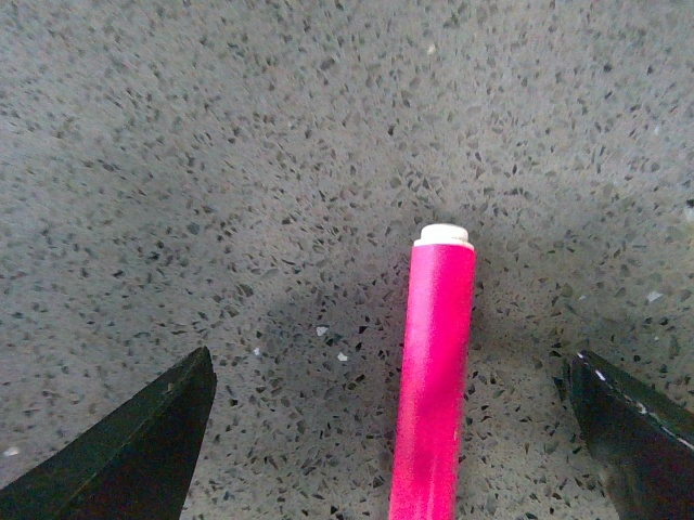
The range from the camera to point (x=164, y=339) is 12cm.
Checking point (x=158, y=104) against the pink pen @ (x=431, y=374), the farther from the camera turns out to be point (x=158, y=104).
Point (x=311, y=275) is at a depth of 12cm.
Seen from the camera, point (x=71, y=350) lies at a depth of 12cm.
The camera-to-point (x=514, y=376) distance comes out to 11cm.
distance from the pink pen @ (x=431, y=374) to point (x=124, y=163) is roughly 11cm
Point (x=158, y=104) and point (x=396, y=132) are 7cm apart.
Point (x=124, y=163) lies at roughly 13cm from the camera.
